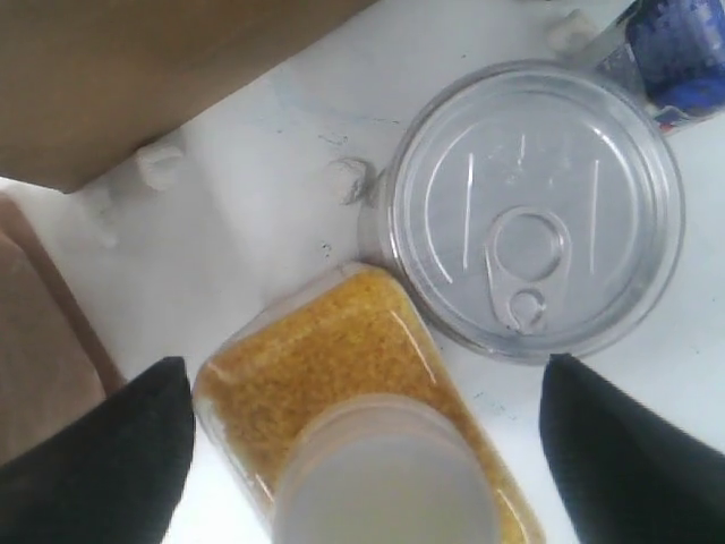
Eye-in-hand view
Question: Please compute the straight-line distance between the surface at x=19, y=136 and the surface at x=440, y=423. [millimetres] Number only.
Answer: 149

Question: Please compute the straight-line distance between the surface at x=330, y=435 and the surface at x=521, y=177. [millimetres] Number only.
Answer: 80

Question: Please compute the straight-line distance between the surface at x=671, y=337 and the surface at x=595, y=220. [millimetres] Number only.
Answer: 152

Question: depth check: the surface at x=521, y=177 vs the surface at x=19, y=136, which is farther
Answer: surface at x=19, y=136

Question: What's the camera's distance to the surface at x=671, y=337? [millimetres] Number only.
Answer: 259

